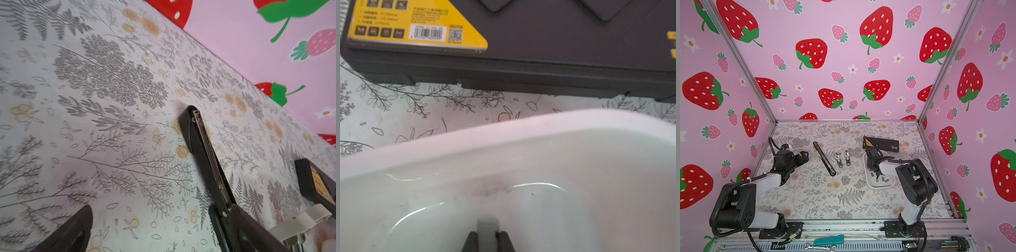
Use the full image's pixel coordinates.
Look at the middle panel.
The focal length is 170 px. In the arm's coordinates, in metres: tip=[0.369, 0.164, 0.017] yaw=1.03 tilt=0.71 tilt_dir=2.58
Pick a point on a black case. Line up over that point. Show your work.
Black case: pixel (563, 65)
Going straight down, the gripper lands at: (485, 240)
Gap right in the image ≈ 0.046 m
Gap up in the image ≈ 0.093 m
Image right, in the arm's axes = (cos(yaw), sin(yaw)) = (cos(1.03), sin(1.03)) = (0.515, 0.857)
Image up, in the arm's axes = (-sin(yaw), cos(yaw)) = (-0.857, 0.515)
Move = gap right * image right + gap up * image up = 0.046 * (0.515, 0.857) + 0.093 * (-0.857, 0.515) = (-0.056, 0.087) m
New position = tip + move = (0.369, 0.164) + (-0.056, 0.087) = (0.313, 0.251) m
Distance to move = sqrt((-0.056)^2 + 0.087^2) = 0.103 m
Lined up to begin with (within 0.02 m)? 0.103 >= 0.02, so no
